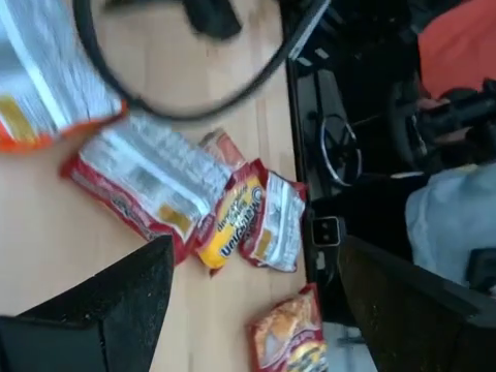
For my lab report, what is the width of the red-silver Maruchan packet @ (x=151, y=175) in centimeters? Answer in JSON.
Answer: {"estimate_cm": 12.1}
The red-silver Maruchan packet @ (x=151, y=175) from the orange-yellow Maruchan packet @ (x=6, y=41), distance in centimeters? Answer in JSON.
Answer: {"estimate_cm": 14.7}
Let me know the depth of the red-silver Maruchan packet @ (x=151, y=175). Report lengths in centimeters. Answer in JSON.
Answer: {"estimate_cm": 30.5}
